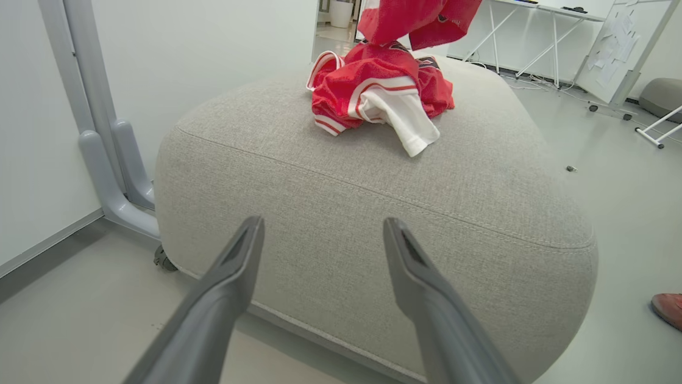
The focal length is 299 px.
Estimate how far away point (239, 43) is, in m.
0.840
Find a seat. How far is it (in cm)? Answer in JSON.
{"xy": [351, 201], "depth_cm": 31.0}
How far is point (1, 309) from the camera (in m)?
0.477
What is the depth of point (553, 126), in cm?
174.9
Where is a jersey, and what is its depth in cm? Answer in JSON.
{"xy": [375, 92], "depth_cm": 31.5}
